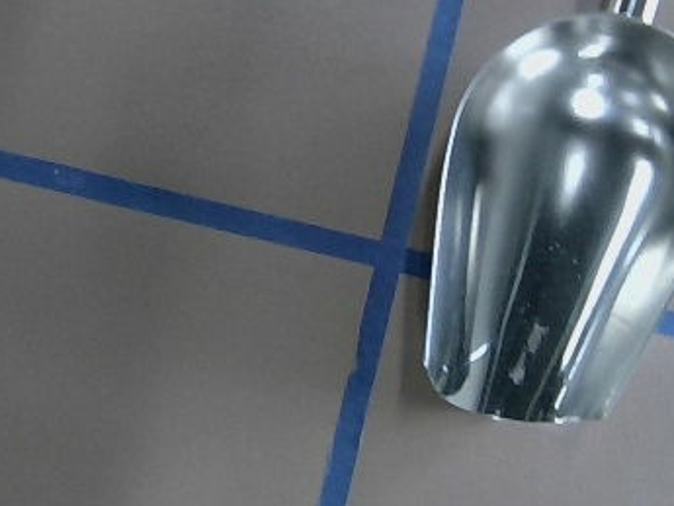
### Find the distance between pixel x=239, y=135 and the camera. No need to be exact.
The camera depth at pixel x=239, y=135 is 33 cm.

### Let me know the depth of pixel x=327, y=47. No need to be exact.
Relative to the camera, pixel x=327, y=47 sits at a depth of 34 cm.

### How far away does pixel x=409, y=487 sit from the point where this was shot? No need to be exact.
From the viewpoint of this photo, pixel x=409, y=487 is 34 cm away.

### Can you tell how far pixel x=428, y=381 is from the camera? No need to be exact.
The depth of pixel x=428, y=381 is 34 cm.

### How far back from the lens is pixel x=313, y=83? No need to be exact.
The z-distance from the camera to pixel x=313, y=83 is 34 cm.

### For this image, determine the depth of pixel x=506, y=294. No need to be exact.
The distance between the lens and pixel x=506, y=294 is 32 cm.

